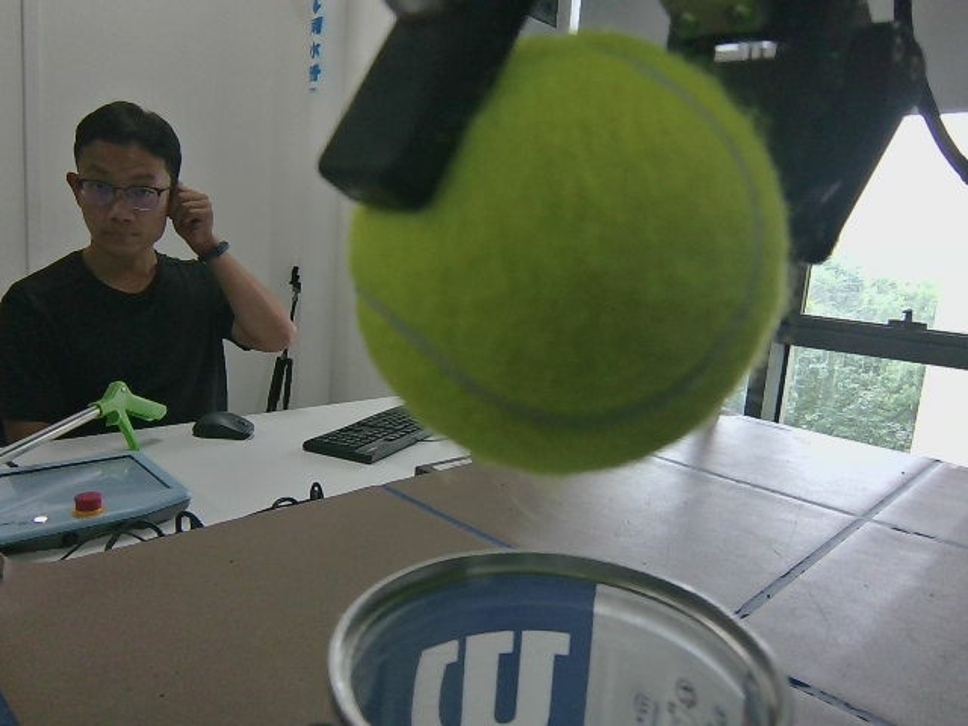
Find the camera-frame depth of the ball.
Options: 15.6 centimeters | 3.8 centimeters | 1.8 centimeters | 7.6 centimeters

15.6 centimeters

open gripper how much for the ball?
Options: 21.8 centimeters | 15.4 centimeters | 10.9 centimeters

10.9 centimeters

